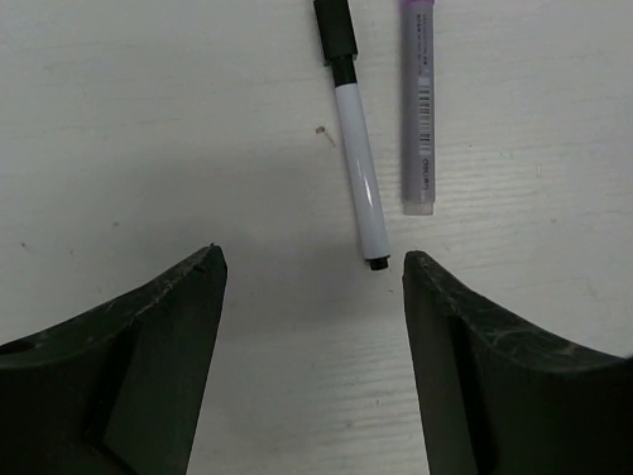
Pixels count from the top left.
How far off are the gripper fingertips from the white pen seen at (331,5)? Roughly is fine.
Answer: Around 4 in
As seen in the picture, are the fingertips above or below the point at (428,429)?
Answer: Above
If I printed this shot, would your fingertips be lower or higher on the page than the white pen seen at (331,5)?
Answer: Lower
